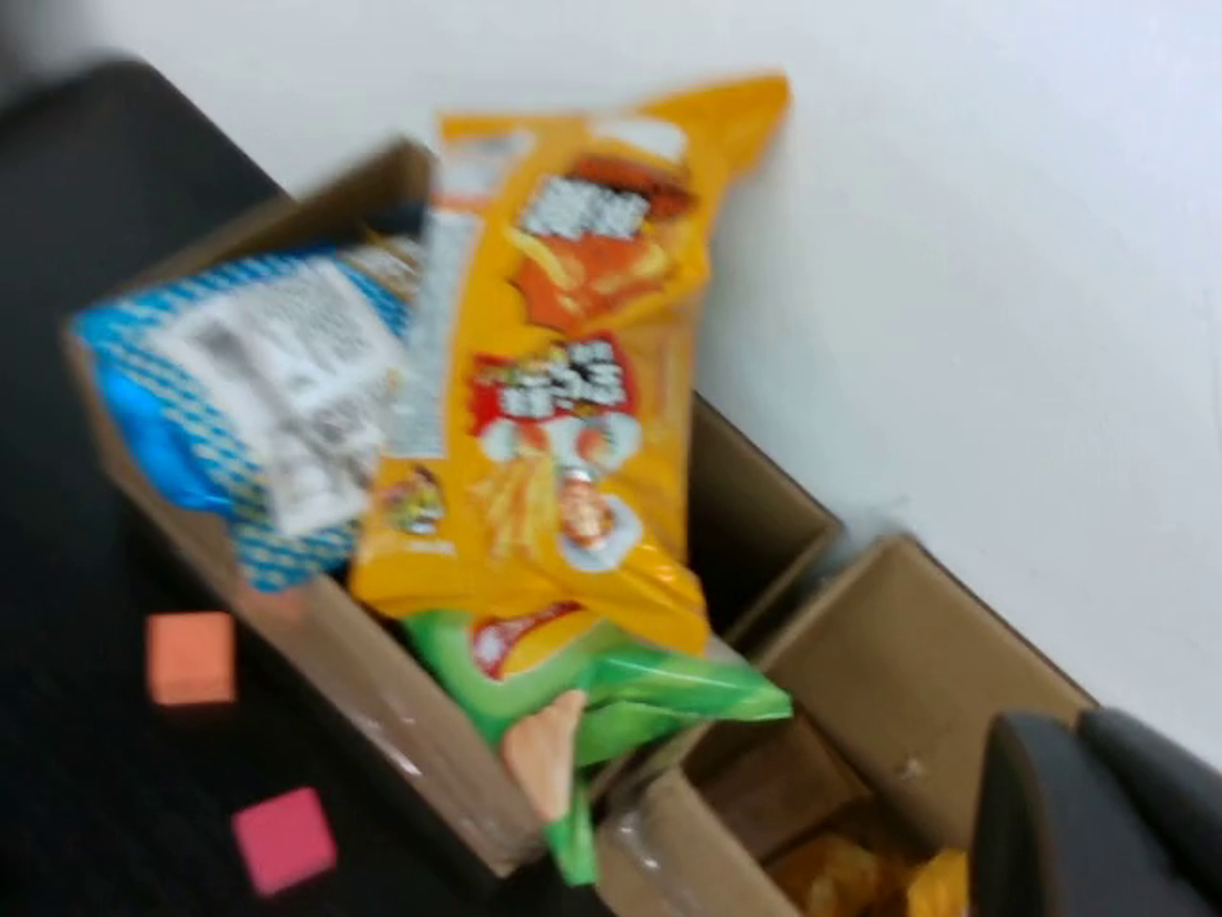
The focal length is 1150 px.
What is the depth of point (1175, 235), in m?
0.391
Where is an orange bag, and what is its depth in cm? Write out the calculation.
Pixel: (531, 482)
Endpoints: (528, 615), (603, 114)
Apparent size = √((603 - 528)² + (615 - 114)²) = 507 px
Real size ≈ 19.9 cm
Distance = focal length · real size / apparent size = 1150 · 19.9 / 507 = 45.1 cm
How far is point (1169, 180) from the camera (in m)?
0.380
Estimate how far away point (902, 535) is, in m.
0.570
